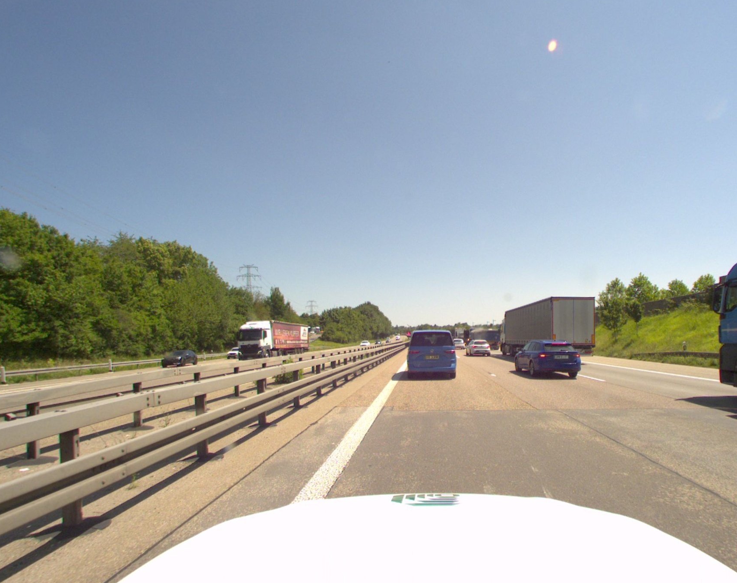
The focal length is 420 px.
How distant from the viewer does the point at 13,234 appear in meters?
36.6

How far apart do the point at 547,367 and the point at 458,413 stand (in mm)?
7815

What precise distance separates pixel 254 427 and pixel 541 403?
6214 mm

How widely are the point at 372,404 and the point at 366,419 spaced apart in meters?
1.91

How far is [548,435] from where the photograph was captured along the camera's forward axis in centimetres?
605

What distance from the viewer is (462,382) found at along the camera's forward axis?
45.8 feet

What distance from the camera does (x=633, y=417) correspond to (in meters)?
7.13

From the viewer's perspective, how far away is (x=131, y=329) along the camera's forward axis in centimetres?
4933

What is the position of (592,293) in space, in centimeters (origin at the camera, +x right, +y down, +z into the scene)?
(1305, 9, 2290)

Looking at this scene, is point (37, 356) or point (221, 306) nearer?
point (37, 356)

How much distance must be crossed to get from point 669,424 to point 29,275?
43.6 metres

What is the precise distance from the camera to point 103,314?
45.5m

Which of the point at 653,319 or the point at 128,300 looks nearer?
the point at 653,319

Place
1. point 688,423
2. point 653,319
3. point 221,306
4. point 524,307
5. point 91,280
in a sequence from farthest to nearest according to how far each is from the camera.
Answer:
1. point 221,306
2. point 91,280
3. point 653,319
4. point 524,307
5. point 688,423

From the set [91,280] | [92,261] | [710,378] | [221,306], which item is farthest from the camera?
[221,306]

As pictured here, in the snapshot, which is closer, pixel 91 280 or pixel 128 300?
pixel 91 280

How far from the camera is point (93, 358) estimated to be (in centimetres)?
4196

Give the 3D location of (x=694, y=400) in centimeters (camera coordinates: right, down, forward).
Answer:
(769, 251, 876)

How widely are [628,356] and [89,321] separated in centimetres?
4783

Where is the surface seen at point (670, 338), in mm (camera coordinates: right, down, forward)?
(24241, 3640, 30470)

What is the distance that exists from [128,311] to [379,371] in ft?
141

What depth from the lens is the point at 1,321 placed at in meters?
32.8

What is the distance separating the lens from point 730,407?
7.83m
